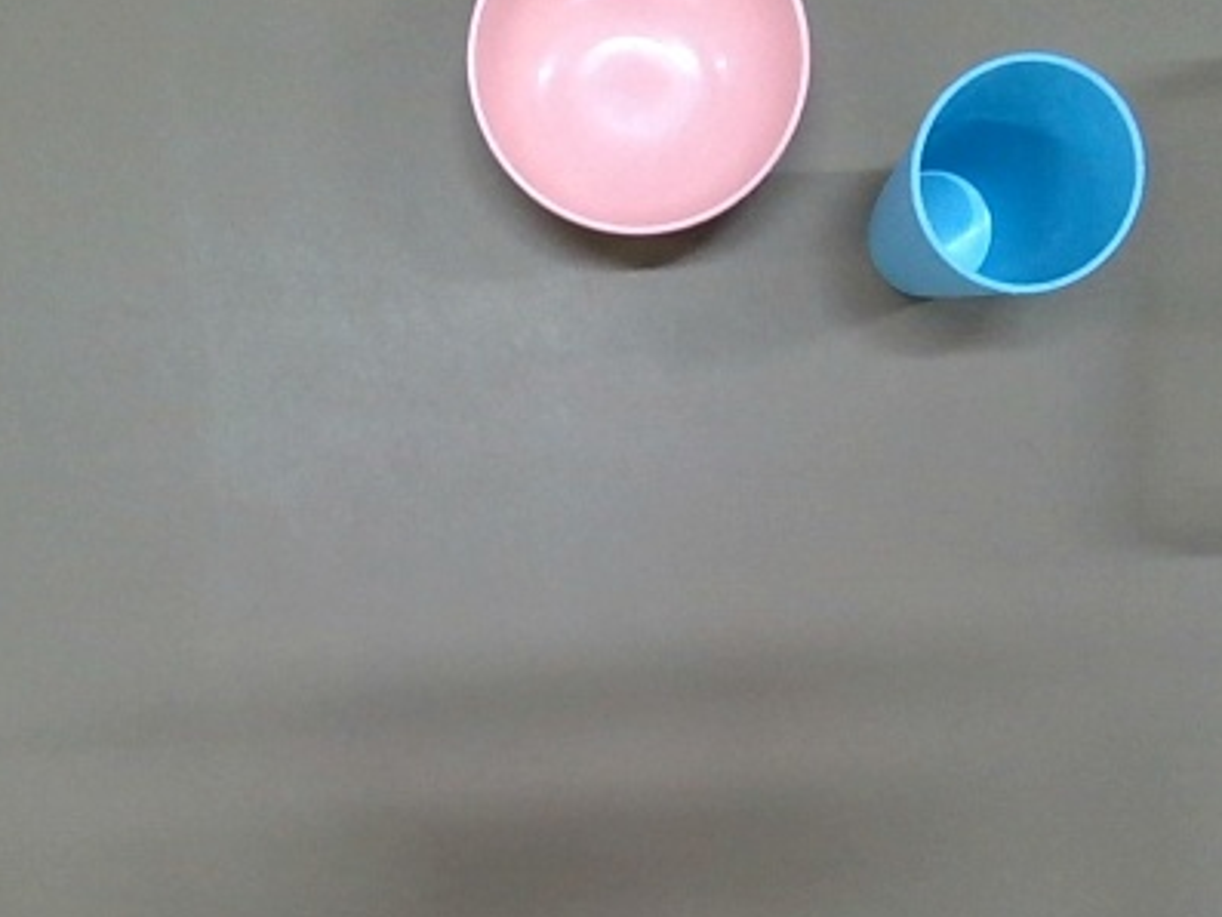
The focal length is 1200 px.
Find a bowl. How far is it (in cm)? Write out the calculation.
Pixel: (641, 23)
Opposite edges: (469, 56), (807, 56)
Size in the image = 807 - 469 = 338 px
True size ≈ 13.6 cm
Distance = focal length · true size / size in the image = 1200 · 13.6 / 338 = 48.3 cm
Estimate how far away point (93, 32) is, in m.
0.520
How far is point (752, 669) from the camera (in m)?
0.546
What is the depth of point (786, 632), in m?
0.544
